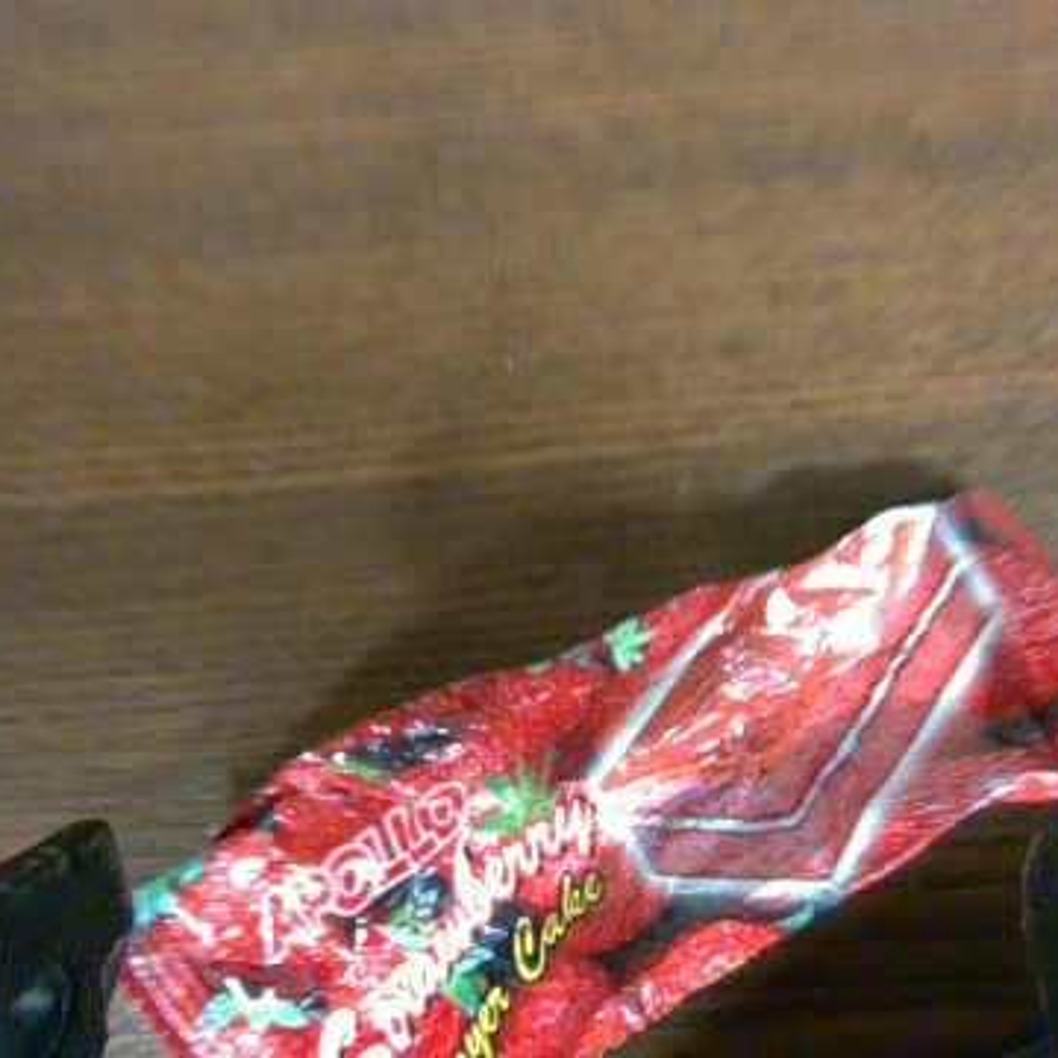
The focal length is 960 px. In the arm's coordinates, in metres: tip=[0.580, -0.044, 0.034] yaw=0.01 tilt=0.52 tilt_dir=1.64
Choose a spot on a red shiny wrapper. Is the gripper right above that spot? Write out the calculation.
Red shiny wrapper: at (504, 868)
Going straight down, the gripper lands at: (583, 800)
Error right in the picture ≈ -0.010 m
Error up in the picture ≈ -0.009 m
Picture right, in the arm's axes = (cos(yaw), sin(yaw)) = (cos(0.01), sin(0.01)) = (1.000, 0.010)
Picture up, in the arm's axes = (-sin(yaw), cos(yaw)) = (-0.010, 1.000)
Move = error right × picture right + error up × picture up = -0.010 × (1.000, 0.010) + (-0.009) × (-0.010, 1.000) = (-0.010, -0.009) m
New position = tip + move = (0.580, -0.044) + (-0.010, -0.009) = (0.570, -0.053) m
Length of the move = √((-0.010)² + (-0.009)²) = 0.013 m
Lined up (within 0.02 m)? 0.013 < 0.02, so yes
